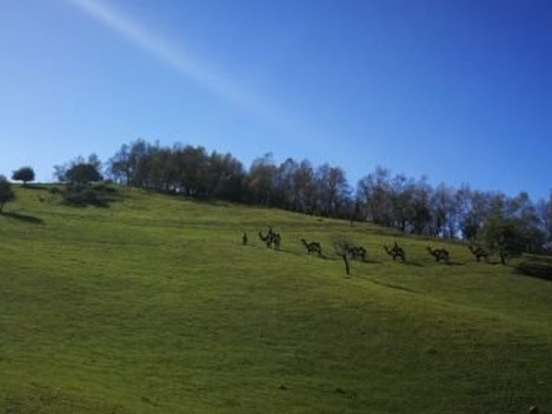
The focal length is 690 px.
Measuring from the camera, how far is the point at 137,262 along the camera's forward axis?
258ft

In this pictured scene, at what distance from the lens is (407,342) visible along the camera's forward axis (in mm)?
53720

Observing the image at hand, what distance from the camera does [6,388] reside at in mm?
28157

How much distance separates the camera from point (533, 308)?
7459 cm

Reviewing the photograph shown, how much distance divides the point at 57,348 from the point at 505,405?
93.6 ft

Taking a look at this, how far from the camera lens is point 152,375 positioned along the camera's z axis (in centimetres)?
4055

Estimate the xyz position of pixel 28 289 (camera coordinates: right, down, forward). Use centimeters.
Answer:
(-2086, 703, 5854)

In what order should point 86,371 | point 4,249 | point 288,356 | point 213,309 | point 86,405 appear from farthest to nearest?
point 4,249
point 213,309
point 288,356
point 86,371
point 86,405

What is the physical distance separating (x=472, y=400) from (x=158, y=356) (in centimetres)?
2067

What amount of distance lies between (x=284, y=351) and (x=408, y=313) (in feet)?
53.0

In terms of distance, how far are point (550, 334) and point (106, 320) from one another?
123ft

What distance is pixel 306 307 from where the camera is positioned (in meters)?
62.2

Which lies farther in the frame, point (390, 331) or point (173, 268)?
point (173, 268)

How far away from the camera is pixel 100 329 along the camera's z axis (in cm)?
5023

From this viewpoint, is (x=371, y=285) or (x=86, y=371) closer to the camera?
(x=86, y=371)

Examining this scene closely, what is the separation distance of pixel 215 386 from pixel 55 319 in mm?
16598

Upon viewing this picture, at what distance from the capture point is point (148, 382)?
38.5 metres

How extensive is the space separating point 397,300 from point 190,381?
31.2 metres

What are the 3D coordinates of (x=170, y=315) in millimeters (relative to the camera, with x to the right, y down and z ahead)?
(-8700, 8960, 56603)

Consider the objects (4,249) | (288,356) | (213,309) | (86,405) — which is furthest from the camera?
(4,249)

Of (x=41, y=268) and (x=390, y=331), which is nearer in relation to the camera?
(x=390, y=331)

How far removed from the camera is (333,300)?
64.9 m

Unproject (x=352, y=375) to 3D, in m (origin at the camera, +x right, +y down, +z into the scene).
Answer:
(5.19, 11.47, 46.31)
